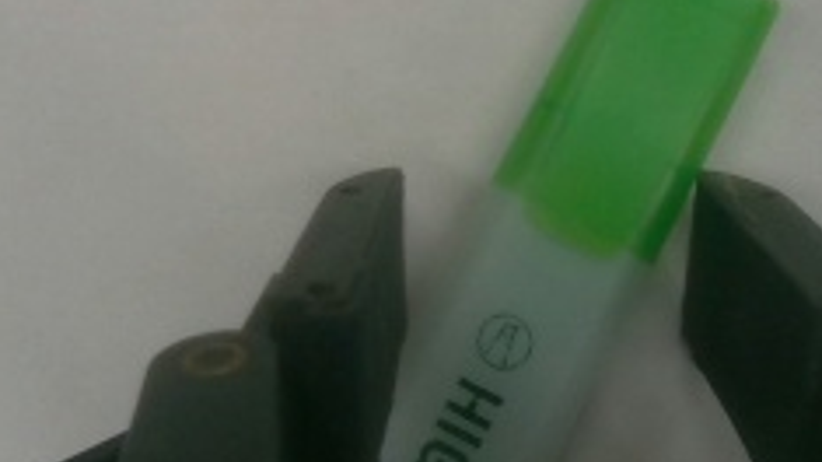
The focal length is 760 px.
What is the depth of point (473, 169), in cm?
11.5
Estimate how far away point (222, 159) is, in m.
0.12
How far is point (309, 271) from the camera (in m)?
0.07
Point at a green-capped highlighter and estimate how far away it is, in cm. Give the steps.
Location: (606, 155)
Opposite edges: (475, 261), (612, 330)
Span in the image = √((612 − 475)² + (330 − 261)²) = 153 px
Actual span ≈ 2.0 cm
Depth = focal length × actual span / span in the image = 760 × 2.0 / 153 = 9.9 cm
